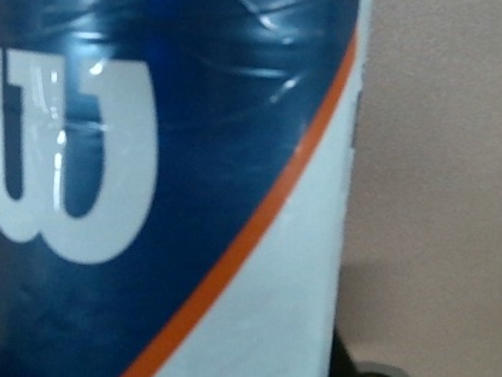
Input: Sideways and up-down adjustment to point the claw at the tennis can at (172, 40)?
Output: Right: 0.3 in; up: 3.2 in
